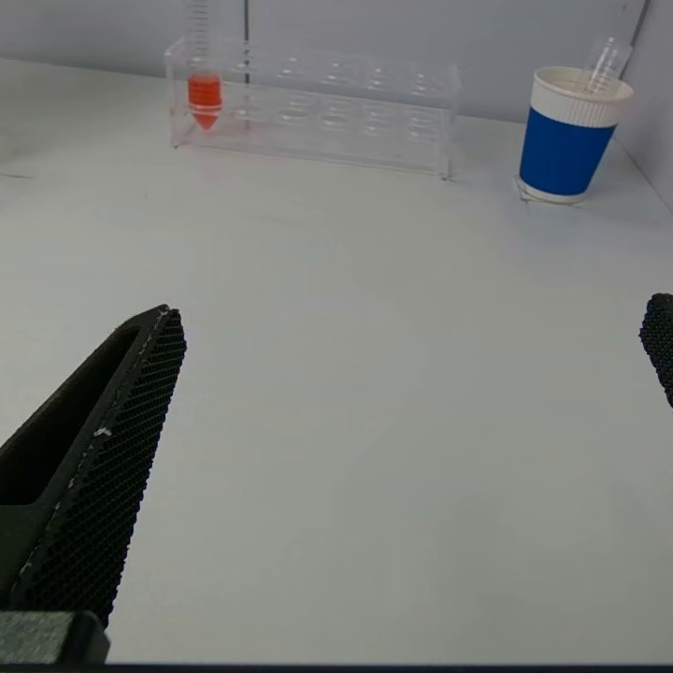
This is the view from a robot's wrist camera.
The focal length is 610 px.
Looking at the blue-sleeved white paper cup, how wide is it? 63 millimeters.
